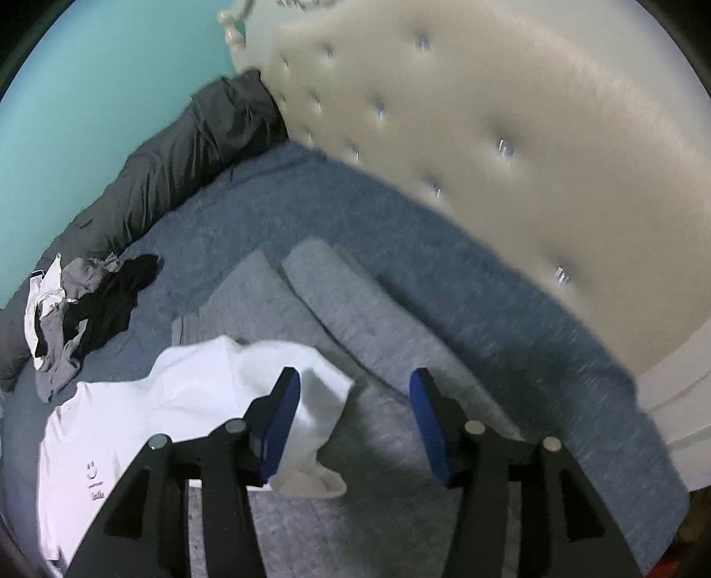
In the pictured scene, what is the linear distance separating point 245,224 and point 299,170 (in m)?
0.186

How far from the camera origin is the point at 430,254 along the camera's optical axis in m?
0.325

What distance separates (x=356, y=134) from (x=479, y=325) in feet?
1.152

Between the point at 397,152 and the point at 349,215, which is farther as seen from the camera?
the point at 349,215

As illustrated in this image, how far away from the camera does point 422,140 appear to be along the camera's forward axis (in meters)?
0.293

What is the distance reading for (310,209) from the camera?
42.5 cm

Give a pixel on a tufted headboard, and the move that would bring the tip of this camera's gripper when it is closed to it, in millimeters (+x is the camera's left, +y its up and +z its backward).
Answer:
[489, 132], offset (-132, 207, -80)

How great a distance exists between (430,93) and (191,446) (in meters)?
0.350

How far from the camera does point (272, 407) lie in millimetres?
89

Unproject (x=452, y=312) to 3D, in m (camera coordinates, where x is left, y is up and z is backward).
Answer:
(-0.102, -0.008, -0.276)

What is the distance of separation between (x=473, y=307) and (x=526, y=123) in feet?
0.649

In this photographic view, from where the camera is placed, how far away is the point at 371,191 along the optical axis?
0.428 metres

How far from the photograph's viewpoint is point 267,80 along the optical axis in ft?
1.587

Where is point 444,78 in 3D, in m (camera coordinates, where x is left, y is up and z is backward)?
(-0.091, 0.233, -0.198)

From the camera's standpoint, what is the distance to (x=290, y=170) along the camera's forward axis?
52.9 centimetres

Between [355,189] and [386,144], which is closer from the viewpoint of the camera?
[386,144]

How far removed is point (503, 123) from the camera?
0.615 feet

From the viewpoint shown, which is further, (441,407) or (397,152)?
(397,152)
